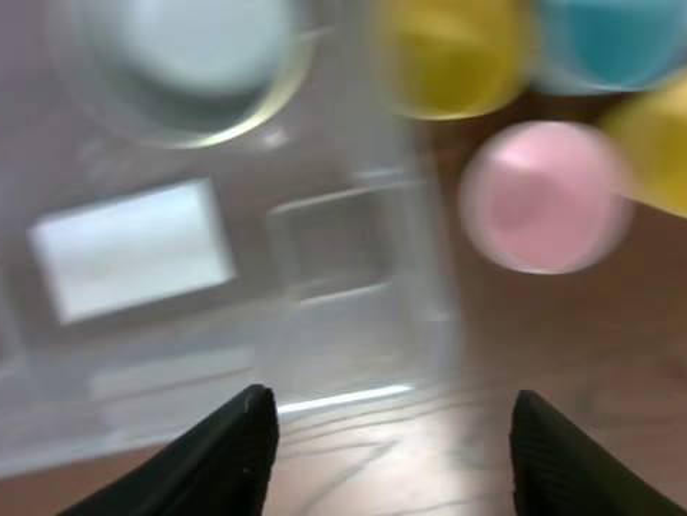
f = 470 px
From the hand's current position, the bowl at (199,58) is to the left.
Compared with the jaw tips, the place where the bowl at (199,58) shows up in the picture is higher.
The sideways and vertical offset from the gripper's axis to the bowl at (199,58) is 121 mm left and 64 mm up.
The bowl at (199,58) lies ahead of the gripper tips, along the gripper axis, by 245 mm.
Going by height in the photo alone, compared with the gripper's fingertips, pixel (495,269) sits higher.
